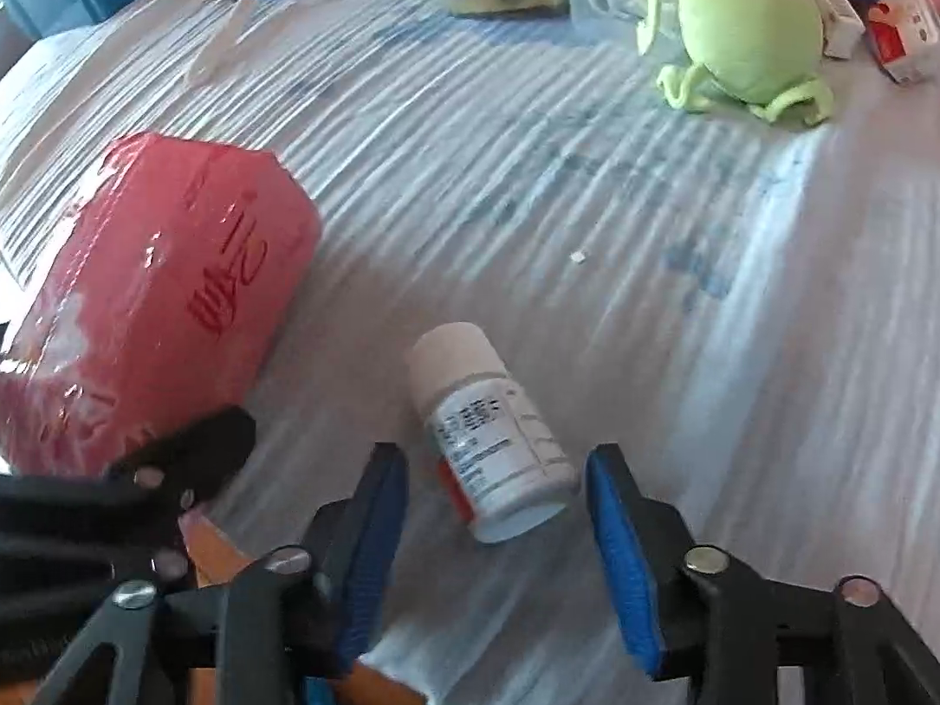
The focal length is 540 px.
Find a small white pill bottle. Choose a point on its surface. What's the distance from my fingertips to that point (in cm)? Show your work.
Where the fingertips would meet: at (502, 464), depth: about 12.9 cm
Small white pill bottle: at (490, 430), depth: about 10.8 cm
Forward = object depth - fingertip depth = 10.8 - 12.9 = -2.1 cm
Right of the fingertips: about -0.3 cm
Down from the fingertips: about -1.3 cm
Distance = sqrt(forward^2 + right^2 + down^2) = sqrt((-2.1)^2 + (-0.3)^2 + (-1.3)^2) = 2.5 cm
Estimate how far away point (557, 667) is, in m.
0.105
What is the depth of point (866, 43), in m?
0.220
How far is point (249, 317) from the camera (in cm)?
13.5
